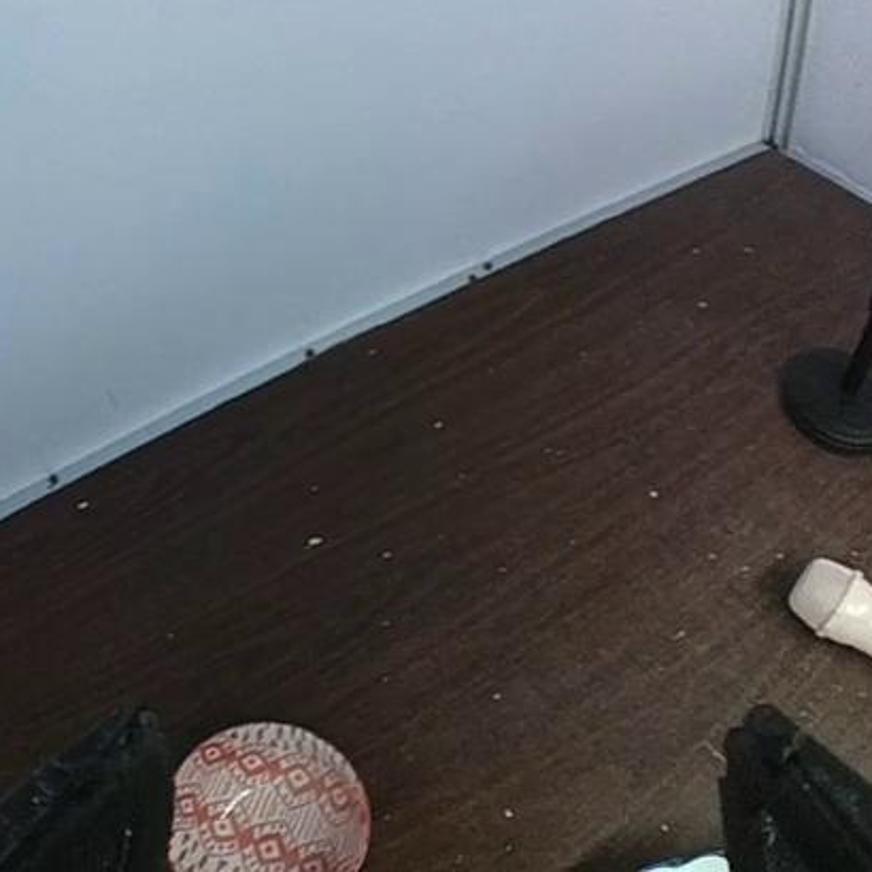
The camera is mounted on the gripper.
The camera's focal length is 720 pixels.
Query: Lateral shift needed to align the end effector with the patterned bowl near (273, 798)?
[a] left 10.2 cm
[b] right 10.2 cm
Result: [a] left 10.2 cm
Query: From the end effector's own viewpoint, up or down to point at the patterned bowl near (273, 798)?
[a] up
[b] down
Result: [b] down
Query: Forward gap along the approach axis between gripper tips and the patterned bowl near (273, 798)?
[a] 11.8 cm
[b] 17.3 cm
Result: [b] 17.3 cm
